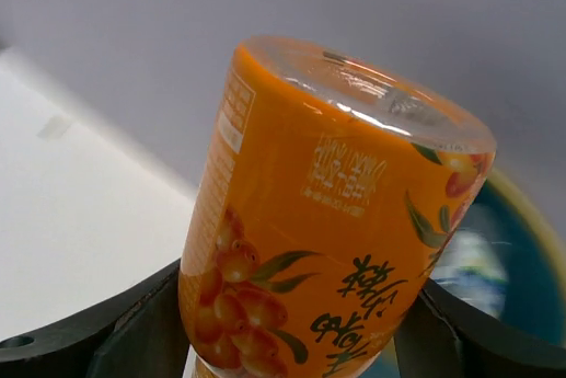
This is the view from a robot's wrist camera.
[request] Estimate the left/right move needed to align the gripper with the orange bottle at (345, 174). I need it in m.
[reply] 0.013 to the right
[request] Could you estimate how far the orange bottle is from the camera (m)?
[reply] 0.080
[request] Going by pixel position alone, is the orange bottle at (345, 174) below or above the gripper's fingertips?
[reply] above
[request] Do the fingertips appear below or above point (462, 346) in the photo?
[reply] above
